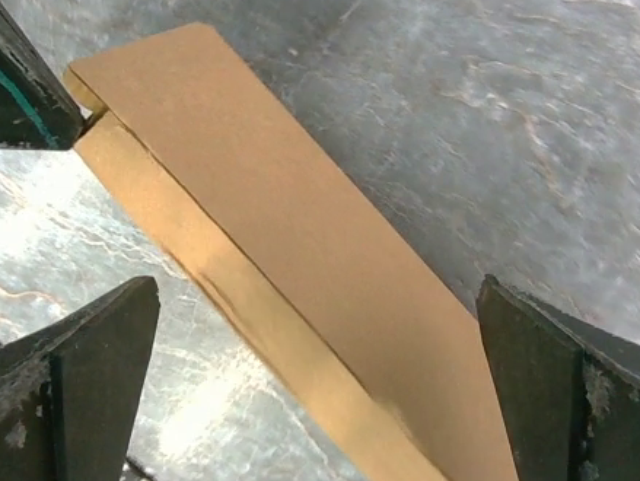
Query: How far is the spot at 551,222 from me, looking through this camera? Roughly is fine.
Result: 28 cm.
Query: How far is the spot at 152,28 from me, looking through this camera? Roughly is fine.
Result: 26 cm.
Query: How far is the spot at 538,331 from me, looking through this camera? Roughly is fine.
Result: 11 cm.
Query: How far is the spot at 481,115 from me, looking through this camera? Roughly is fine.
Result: 27 cm.
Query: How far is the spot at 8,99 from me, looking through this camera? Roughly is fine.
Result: 15 cm.
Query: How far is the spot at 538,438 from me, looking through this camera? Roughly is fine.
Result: 11 cm.
